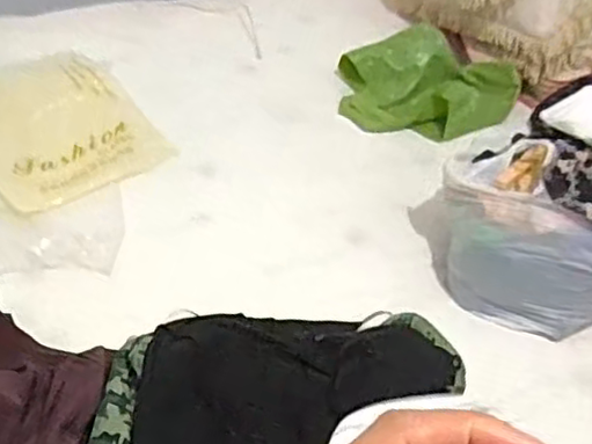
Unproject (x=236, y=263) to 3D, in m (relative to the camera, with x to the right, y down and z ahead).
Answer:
(-0.104, 0.072, 1.282)

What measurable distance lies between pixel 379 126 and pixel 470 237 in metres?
0.467

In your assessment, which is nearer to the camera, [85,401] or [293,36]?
[85,401]

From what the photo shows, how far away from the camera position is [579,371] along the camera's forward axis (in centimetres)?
119.5

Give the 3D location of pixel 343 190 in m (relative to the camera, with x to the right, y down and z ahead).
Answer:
(0.077, -0.052, 1.414)

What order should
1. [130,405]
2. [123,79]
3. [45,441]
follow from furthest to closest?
[123,79] > [130,405] > [45,441]

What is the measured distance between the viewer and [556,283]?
117.7 centimetres

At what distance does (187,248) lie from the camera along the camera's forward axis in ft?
4.184

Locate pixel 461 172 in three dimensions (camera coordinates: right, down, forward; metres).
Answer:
(0.248, -0.072, 1.274)

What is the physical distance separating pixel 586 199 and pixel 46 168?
0.903m

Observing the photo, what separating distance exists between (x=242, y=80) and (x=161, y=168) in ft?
1.118

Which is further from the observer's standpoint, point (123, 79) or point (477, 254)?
point (123, 79)

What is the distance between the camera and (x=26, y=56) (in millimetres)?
1627

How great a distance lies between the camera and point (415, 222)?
1458 millimetres

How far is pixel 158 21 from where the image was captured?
1.830m

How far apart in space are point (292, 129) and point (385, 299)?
440 mm

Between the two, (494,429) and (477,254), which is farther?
(477,254)

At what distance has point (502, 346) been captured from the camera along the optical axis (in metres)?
1.235

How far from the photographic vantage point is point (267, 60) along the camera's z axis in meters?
1.729

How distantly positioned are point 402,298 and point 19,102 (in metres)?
0.856

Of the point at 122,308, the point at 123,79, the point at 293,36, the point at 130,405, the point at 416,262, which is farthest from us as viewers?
the point at 293,36

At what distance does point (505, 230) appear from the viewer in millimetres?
1170

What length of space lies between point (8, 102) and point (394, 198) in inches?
31.26
